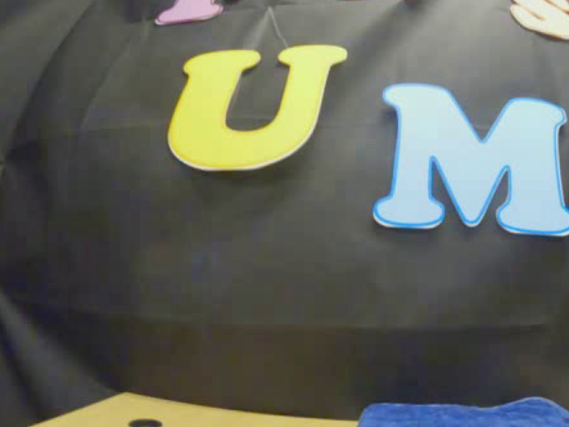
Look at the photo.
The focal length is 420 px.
is the folded blue towel seen at (469, 426) nearer to camera compared to the point at (316, 153)
yes
How far away from the viewer does the point at (165, 125) sit?
84.1 cm
Looking at this photo, what's the depth of the point at (484, 401)?
59.7 cm
how far the folded blue towel seen at (469, 426) from the point at (356, 144)
58.7 cm
camera to the point at (321, 404) distance pls
66.1 cm
Range to the point at (389, 171)?
72.5 cm
